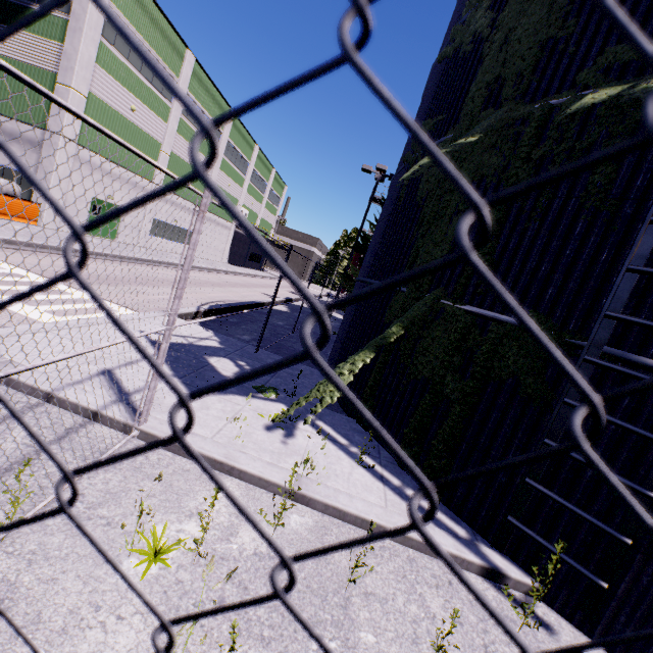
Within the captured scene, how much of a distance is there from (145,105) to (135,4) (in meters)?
5.09

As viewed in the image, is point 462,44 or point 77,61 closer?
point 462,44

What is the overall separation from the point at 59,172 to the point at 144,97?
8354mm

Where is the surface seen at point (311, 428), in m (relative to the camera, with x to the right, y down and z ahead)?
(-0.26, 1.77, 5.69)

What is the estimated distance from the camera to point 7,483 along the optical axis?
295 cm

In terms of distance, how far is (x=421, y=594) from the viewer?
331 centimetres

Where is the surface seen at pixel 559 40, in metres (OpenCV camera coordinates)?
(3.40, -4.18, 4.77)

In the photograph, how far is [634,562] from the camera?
11.0ft

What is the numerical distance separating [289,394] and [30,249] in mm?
12613

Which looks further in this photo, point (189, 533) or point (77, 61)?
point (77, 61)

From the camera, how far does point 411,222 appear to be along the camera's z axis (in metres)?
6.84

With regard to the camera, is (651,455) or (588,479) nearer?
(651,455)

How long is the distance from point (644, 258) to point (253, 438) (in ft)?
16.8

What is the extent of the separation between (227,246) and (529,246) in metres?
41.5

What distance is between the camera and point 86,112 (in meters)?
18.7

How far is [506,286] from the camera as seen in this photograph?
464 cm

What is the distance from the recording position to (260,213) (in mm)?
48969

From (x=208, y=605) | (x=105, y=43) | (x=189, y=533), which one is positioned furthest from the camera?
(x=105, y=43)

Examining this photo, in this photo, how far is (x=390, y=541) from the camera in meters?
3.89

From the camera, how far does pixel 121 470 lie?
3.52 metres

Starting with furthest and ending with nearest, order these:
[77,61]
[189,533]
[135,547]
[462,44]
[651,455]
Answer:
[77,61] > [462,44] > [651,455] > [189,533] > [135,547]

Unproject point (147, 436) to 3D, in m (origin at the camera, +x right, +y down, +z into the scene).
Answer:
(-2.24, 1.37, 4.08)

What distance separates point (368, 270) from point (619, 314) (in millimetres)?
5572
